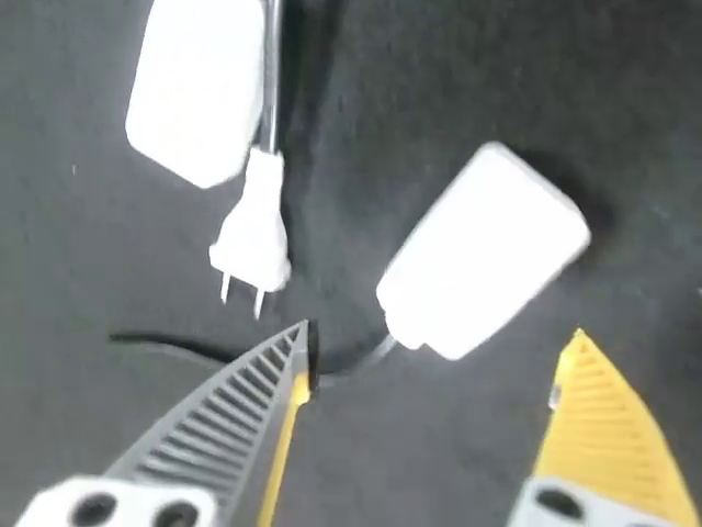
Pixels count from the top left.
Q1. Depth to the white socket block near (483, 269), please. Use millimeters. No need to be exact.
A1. 124 mm

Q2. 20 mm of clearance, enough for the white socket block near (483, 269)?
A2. Nope

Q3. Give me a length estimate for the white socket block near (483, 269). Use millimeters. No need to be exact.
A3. 60 mm

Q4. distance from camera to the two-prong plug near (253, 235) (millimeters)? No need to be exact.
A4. 153 mm

